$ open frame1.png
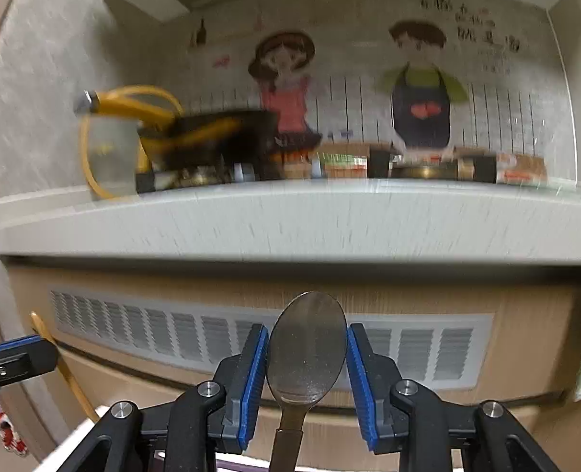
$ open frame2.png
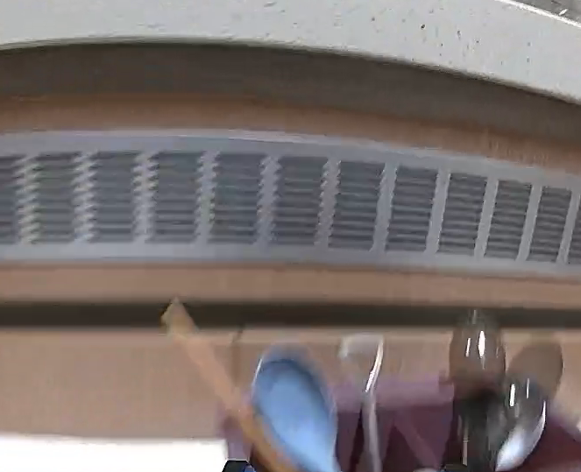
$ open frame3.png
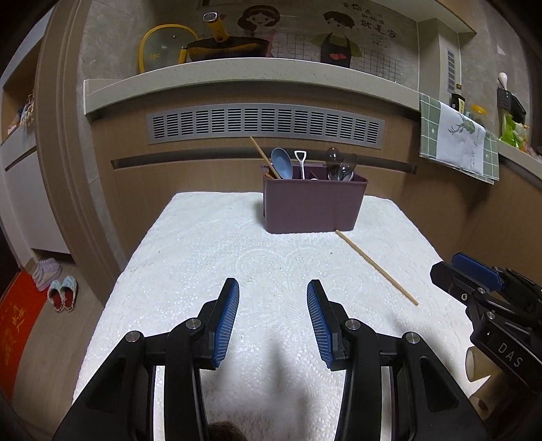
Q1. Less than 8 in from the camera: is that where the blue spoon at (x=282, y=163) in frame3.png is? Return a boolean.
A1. false

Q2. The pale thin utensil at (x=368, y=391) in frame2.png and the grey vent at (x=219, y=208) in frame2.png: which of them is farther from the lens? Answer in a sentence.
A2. That's the grey vent.

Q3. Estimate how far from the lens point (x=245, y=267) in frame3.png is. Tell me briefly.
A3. 12 in or so.

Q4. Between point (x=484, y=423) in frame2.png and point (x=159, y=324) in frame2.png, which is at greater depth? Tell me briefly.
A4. Point (x=159, y=324) in frame2.png, by depth.

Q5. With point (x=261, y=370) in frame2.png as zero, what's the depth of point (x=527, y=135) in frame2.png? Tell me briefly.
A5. Around 4 in deeper.

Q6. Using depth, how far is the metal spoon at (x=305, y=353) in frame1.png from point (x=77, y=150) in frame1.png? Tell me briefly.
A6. Straight line: 30 in.

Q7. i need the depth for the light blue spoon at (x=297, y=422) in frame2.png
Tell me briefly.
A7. Somewhere near 10 in.

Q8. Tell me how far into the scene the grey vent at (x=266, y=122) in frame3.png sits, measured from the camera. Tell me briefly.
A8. Roughly 17 in from the viewpoint.

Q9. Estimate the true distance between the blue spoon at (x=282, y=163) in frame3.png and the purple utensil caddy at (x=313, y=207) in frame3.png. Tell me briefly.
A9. Somewhere around 4 in.

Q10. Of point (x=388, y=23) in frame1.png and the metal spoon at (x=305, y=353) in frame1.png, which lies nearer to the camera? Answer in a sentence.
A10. The metal spoon at (x=305, y=353) in frame1.png is closest.

